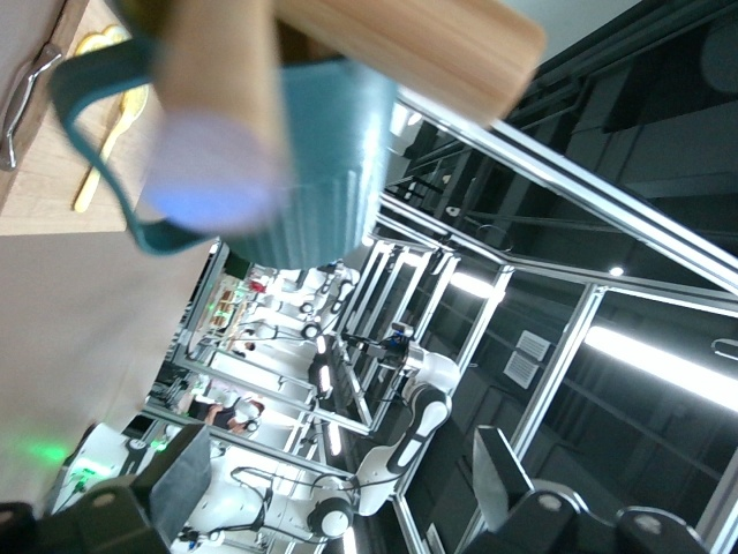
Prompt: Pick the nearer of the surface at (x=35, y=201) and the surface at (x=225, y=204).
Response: The surface at (x=225, y=204).

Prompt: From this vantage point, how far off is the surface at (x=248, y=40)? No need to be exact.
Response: About 10 cm.

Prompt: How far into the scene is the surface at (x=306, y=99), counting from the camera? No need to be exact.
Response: About 12 cm.

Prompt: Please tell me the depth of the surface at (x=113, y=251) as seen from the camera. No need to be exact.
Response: About 75 cm.

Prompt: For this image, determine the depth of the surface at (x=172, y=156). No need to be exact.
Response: About 11 cm.

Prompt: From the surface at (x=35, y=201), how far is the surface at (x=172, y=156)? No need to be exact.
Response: About 44 cm.

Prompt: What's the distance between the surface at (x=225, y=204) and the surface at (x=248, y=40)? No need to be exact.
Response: About 4 cm.

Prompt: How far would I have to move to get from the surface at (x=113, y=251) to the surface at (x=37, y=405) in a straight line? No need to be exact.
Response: About 28 cm.

